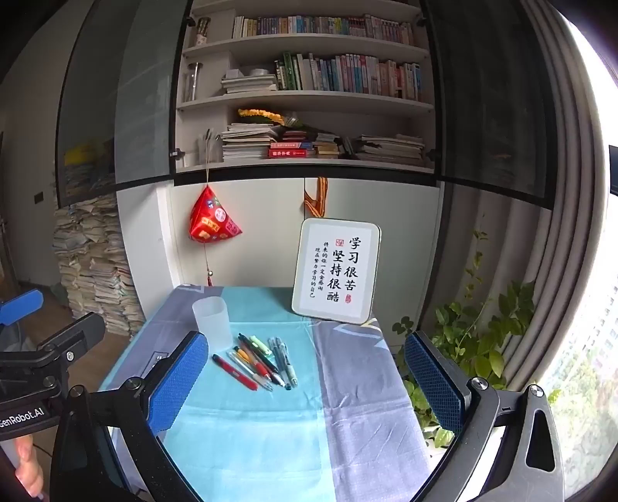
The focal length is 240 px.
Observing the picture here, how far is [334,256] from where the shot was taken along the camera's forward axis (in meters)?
0.57

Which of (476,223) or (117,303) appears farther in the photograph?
(117,303)

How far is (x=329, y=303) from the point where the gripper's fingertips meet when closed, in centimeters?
44.1

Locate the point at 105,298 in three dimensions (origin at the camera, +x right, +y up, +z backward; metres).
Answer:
(-1.196, -0.206, -1.024)

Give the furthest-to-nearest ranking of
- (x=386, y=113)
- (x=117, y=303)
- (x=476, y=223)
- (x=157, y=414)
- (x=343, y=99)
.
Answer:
(x=117, y=303) > (x=386, y=113) > (x=343, y=99) > (x=476, y=223) > (x=157, y=414)

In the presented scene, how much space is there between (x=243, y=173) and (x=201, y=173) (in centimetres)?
16.7

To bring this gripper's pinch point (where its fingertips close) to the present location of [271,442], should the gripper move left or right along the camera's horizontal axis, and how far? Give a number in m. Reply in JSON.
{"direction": "left", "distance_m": 0.053}

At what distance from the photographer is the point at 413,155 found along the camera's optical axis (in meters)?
0.86

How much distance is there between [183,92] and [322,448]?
1.16 meters

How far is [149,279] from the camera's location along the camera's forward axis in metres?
0.87

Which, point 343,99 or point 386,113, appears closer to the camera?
point 343,99

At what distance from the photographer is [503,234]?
535 millimetres

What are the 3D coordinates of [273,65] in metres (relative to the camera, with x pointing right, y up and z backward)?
(-0.149, 0.886, -0.782)

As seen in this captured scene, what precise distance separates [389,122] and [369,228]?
0.76 metres

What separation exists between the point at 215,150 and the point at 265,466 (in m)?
0.95

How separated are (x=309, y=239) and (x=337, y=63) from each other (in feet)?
2.63

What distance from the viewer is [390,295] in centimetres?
97.8

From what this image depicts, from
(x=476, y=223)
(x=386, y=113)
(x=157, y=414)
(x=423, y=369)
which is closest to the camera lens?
(x=157, y=414)

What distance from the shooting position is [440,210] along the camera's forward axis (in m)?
0.83

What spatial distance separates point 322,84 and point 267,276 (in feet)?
2.73

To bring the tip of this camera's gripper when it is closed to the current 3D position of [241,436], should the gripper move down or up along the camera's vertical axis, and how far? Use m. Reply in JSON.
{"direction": "down", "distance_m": 0.222}

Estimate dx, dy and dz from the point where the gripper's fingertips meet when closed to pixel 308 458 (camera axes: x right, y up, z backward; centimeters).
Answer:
(0.0, -23.5, -12.2)

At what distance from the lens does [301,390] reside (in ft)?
1.22

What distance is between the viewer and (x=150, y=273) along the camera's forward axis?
857mm

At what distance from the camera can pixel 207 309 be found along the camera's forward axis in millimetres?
468

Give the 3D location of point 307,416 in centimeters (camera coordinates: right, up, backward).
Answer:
(0.0, -24.2, -32.1)
